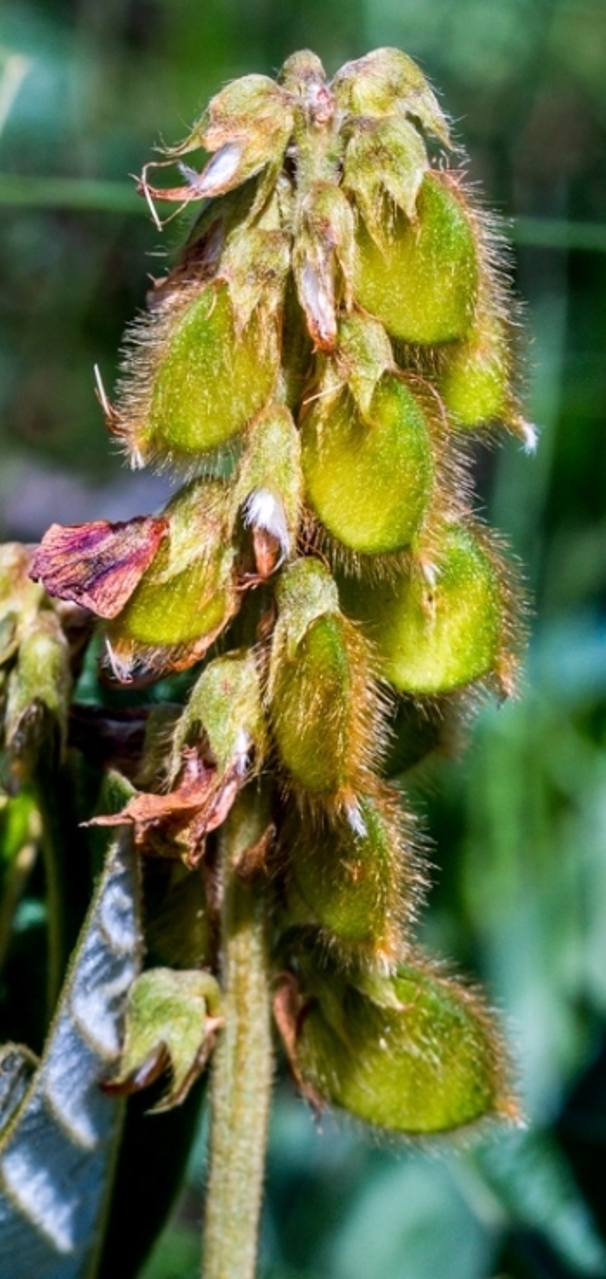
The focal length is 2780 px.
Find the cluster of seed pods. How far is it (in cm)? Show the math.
Location: (319, 542)
Opposite edges: (302, 57), (345, 1105)
Apparent span = √((345 − 302)² + (1105 − 57)²) = 1049 px
Actual span ≈ 6.5 cm
Distance = focal length × actual span / apparent span = 2780 × 6.5 / 1049 = 17.2 cm
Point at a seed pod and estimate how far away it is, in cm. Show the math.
Location: (321, 689)
Opposite edges: (303, 561), (338, 802)
Apparent span = √((338 − 303)² + (802 − 561)²) = 244 px
Actual span ≈ 1.5 cm
Distance = focal length × actual span / apparent span = 2780 × 1.5 / 244 = 17.1 cm
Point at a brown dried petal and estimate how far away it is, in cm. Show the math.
Location: (182, 805)
Opposite edges: (87, 824), (243, 779)
Apparent span = √((243 − 87)² + (824 − 779)²) = 162 px
Actual span ≈ 1.0 cm
Distance = focal length × actual span / apparent span = 2780 × 1.0 / 162 = 17.2 cm
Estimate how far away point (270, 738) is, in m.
0.173
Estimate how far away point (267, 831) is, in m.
0.177
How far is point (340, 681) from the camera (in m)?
0.169
